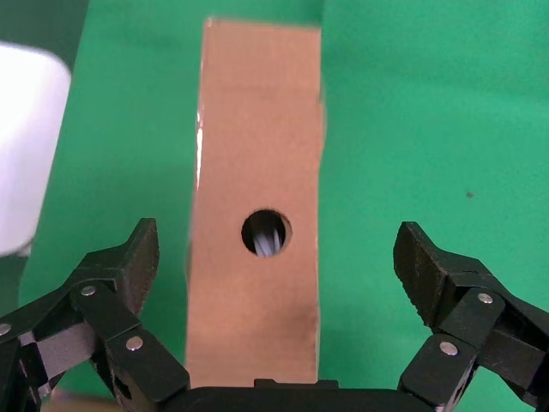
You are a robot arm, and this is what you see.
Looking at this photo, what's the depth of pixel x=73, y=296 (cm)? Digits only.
9.7
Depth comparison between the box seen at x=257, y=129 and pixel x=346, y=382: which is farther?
pixel x=346, y=382
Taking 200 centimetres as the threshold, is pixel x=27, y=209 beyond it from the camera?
No
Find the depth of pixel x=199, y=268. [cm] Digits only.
14.6
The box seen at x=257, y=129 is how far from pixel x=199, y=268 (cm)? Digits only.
6.1
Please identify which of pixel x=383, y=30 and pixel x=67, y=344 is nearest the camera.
pixel x=67, y=344
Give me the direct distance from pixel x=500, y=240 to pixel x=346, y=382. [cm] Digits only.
21.4
